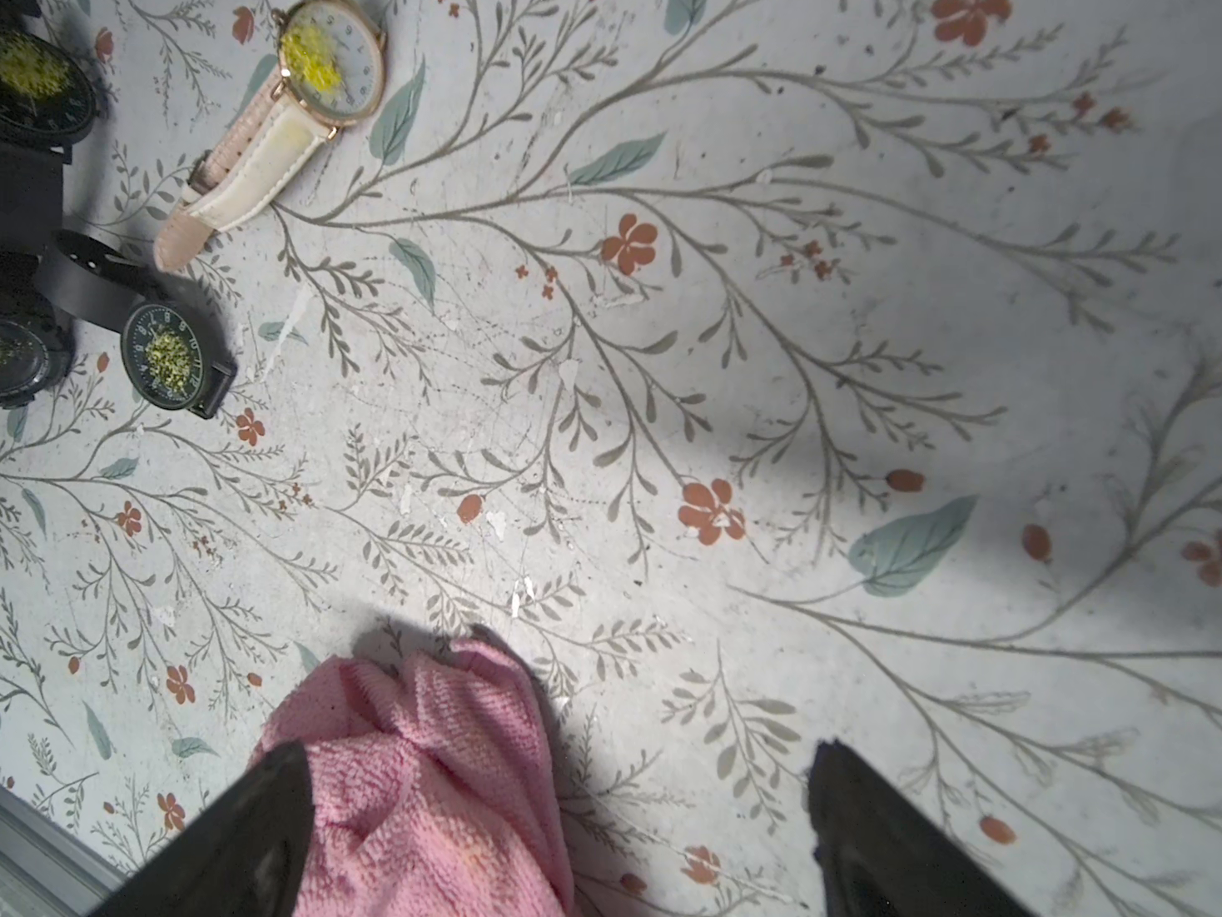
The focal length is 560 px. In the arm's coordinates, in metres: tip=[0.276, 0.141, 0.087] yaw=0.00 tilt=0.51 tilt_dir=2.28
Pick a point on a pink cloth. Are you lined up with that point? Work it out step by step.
Pink cloth: at (436, 864)
Where the gripper would land: (665, 612)
Gap right in the picture ≈ -0.060 m
Gap up in the picture ≈ -0.067 m
Picture right, in the arm's axes = (cos(yaw), sin(yaw)) = (cos(0.00), sin(0.00)) = (1.000, 0.000)
Picture up, in the arm's axes = (-sin(yaw), cos(yaw)) = (0.000, 1.000)
Move = gap right * picture right + gap up * picture up = -0.060 * (1.000, 0.000) + (-0.067) * (0.000, 1.000) = (-0.060, -0.067) m
Target = tip + move = (0.276, 0.141) + (-0.060, -0.067) = (0.216, 0.074) m
Distance to move = sqrt((-0.060)^2 + (-0.067)^2) = 0.090 m
Lined up (within 0.02 m)? 0.090 >= 0.02, so no
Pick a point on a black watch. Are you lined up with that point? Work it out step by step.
Black watch: at (91, 281)
Where the gripper would land: (665, 612)
Gap right in the picture ≈ -0.215 m
Gap up in the picture ≈ 0.101 m
Picture right, in the arm's axes = (cos(yaw), sin(yaw)) = (cos(0.00), sin(0.00)) = (1.000, 0.000)
Picture up, in the arm's axes = (-sin(yaw), cos(yaw)) = (0.000, 1.000)
Move = gap right * picture right + gap up * picture up = -0.215 * (1.000, 0.000) + 0.101 * (0.000, 1.000) = (-0.215, 0.101) m
Target = tip + move = (0.276, 0.141) + (-0.215, 0.101) = (0.061, 0.242) m
Distance to move = sqrt((-0.215)^2 + 0.101^2) = 0.238 m
Lined up (within 0.02 m)? 0.238 >= 0.02, so no
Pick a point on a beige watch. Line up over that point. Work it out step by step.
Beige watch: at (320, 91)
Where the gripper would land: (665, 612)
Gap right in the picture ≈ -0.108 m
Gap up in the picture ≈ 0.150 m
Picture right, in the arm's axes = (cos(yaw), sin(yaw)) = (cos(0.00), sin(0.00)) = (1.000, 0.000)
Picture up, in the arm's axes = (-sin(yaw), cos(yaw)) = (0.000, 1.000)
Move = gap right * picture right + gap up * picture up = -0.108 * (1.000, 0.000) + 0.150 * (0.000, 1.000) = (-0.108, 0.150) m
Target = tip + move = (0.276, 0.141) + (-0.108, 0.150) = (0.168, 0.291) m
Distance to move = sqrt((-0.108)^2 + 0.150^2) = 0.185 m
Already lined up (within 0.02 m)? 0.185 >= 0.02, so no
